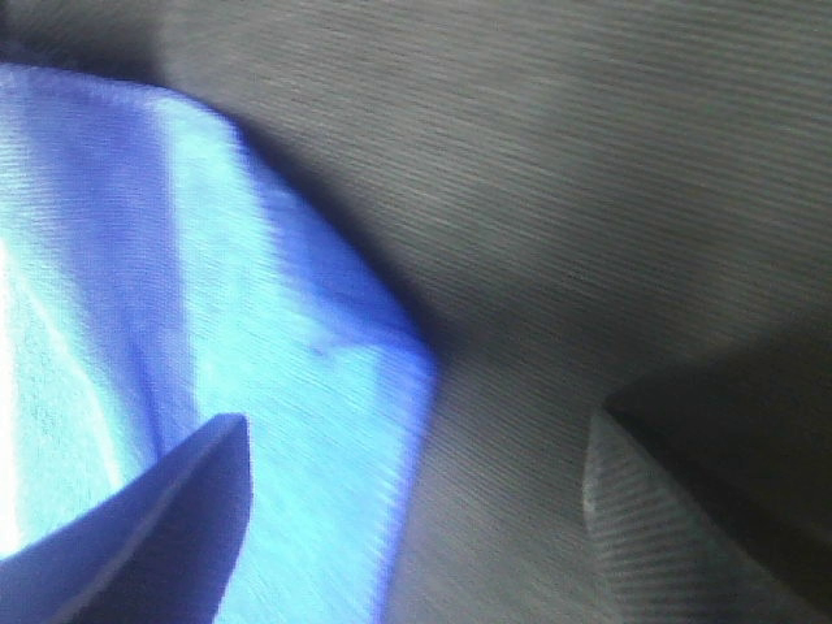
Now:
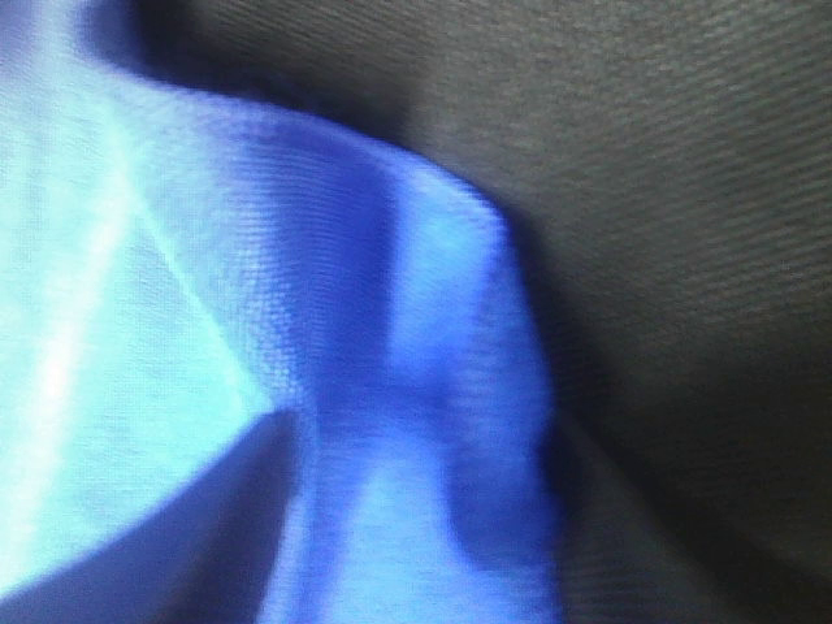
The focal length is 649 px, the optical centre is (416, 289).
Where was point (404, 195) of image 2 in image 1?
[164, 120]
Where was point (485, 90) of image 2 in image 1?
[198, 23]
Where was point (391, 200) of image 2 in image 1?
[156, 126]
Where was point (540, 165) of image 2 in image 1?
[245, 74]
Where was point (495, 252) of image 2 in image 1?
[235, 152]
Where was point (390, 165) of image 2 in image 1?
[149, 98]
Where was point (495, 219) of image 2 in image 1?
[230, 125]
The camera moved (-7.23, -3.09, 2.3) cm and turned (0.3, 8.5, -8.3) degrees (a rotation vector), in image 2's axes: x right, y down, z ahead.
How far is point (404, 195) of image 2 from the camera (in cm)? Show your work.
Match in image 1: (164, 120)
Lens distortion: small
Corrected for the turn = (164, 120) rotated by (-0.3, -8.5, 8.3) degrees = (76, 68)
Parallax in x = 76 - 404 = -328 px
Pixels from centre = 76 - 416 = -340 px
Depth = (focal length × move right - pixels from centre × move ahead) / parallax = (649 × (-7.23) - (-340) × 2.3) / (-328) = (-4692.27 - (-782)) / (-328) = -3910.27 / (-328) = 11.9 cm
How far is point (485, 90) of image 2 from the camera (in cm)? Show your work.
Match in image 1: (198, 23)
Lens distortion: small
Corrected for the turn = (198, 23) rotated by (-0.3, -8.5, 8.3) degrees = (130, -26)
Parallax in x = 130 - 485 = -355 px
Pixels from centre = 130 - 416 = -286 px
Depth = (focal length × move right - pixels from centre × move ahead) / parallax = (649 × (-7.23) - (-286) × 2.3) / (-355) = (-4692.27 - (-657.8)) / (-355) = -4034.47 / (-355) = 11.4 cm
